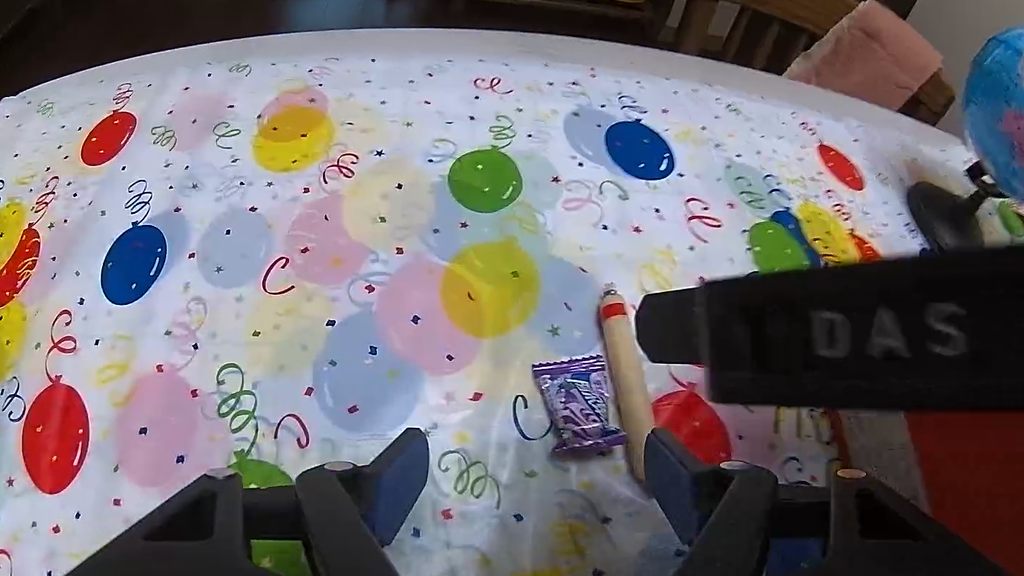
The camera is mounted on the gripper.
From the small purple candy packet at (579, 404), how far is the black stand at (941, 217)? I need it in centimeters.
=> 34.9 cm.
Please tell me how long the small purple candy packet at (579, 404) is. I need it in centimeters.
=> 3.9 cm.
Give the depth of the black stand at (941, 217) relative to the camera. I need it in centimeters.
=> 33.5 cm.
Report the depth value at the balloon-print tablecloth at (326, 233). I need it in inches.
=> 9.0 in.
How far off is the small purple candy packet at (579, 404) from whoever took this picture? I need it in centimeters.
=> 20.5 cm.
